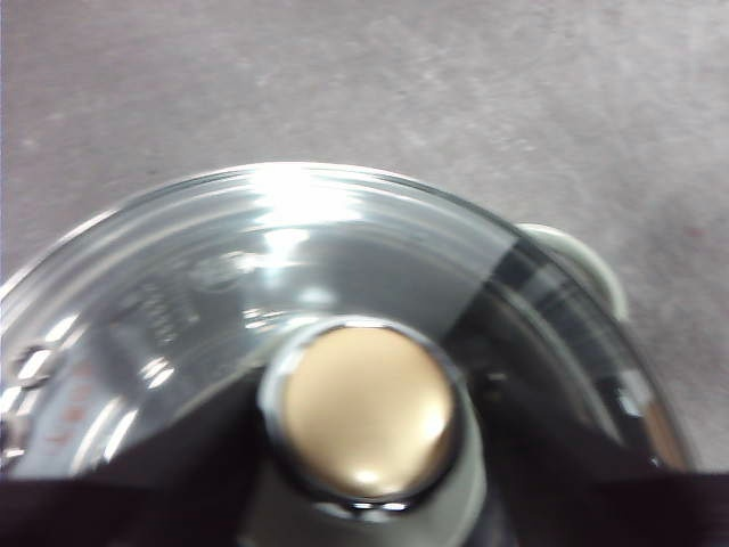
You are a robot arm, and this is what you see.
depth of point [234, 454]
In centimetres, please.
10.2
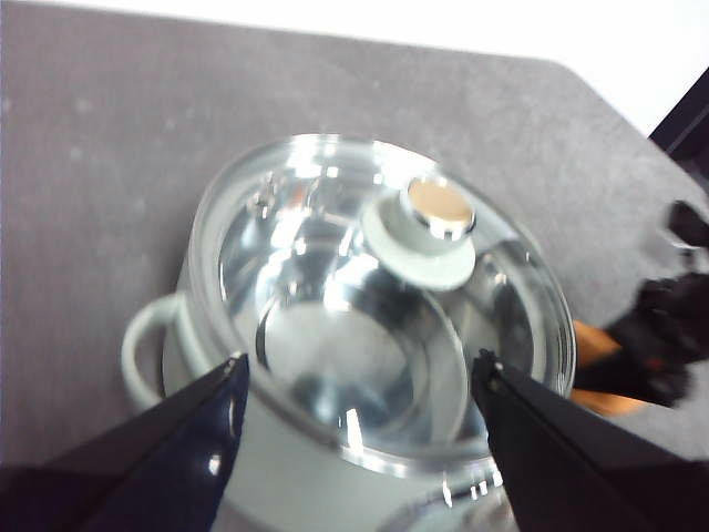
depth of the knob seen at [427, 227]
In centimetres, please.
26.0
